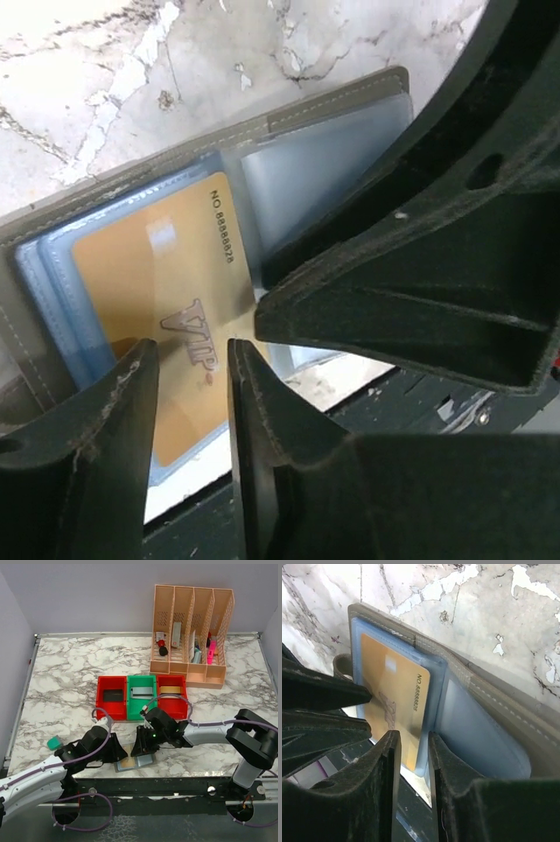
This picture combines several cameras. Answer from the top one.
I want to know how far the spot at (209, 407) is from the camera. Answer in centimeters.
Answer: 17.0 centimeters
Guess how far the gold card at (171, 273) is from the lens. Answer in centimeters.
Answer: 14.8 centimeters
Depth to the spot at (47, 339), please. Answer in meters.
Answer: 0.138 meters
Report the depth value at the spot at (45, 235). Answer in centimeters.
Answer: 12.1 centimeters
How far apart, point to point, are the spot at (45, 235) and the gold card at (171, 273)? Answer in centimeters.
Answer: 3.9 centimeters
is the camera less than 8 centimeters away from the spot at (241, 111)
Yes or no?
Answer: No
